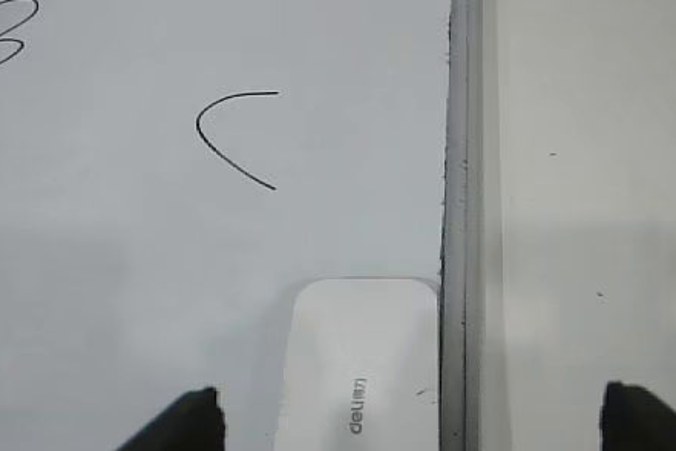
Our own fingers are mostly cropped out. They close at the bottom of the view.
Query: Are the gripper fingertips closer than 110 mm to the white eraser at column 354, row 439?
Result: No
